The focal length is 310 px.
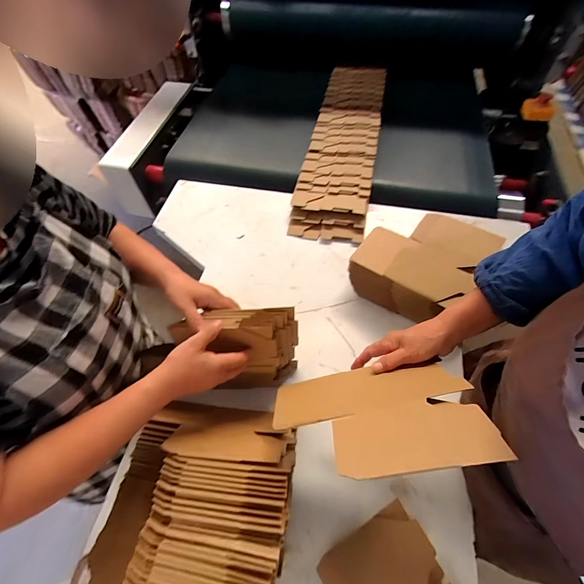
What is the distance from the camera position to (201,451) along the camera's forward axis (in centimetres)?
41.4

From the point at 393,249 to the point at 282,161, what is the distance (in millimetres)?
731

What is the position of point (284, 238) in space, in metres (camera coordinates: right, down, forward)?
(-0.021, -0.144, 0.840)

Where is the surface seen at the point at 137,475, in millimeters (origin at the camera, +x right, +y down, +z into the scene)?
(-230, 273, 463)

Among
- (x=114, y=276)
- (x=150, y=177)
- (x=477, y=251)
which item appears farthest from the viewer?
(x=150, y=177)

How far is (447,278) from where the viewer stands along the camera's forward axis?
61.6 cm

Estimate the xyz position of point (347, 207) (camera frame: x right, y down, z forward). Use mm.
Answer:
(150, -229, 843)

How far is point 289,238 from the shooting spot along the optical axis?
84.1cm

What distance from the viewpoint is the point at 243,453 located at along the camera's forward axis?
418 mm

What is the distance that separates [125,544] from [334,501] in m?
0.313

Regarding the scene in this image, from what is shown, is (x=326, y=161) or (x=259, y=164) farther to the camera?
(x=259, y=164)

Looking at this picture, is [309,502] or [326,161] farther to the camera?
[326,161]

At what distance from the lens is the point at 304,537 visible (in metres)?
0.500

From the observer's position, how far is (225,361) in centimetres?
46.2

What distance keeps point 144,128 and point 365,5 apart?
96.8 cm

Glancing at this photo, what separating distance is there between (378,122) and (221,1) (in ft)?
2.716

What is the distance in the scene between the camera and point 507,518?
0.425 metres

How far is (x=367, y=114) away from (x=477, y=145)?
37.9 cm

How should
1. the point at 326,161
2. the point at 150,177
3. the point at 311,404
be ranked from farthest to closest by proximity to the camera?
the point at 150,177 → the point at 326,161 → the point at 311,404

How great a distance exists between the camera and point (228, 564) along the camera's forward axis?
0.354 meters

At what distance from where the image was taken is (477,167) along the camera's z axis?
3.513 feet

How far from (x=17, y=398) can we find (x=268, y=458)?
0.957ft
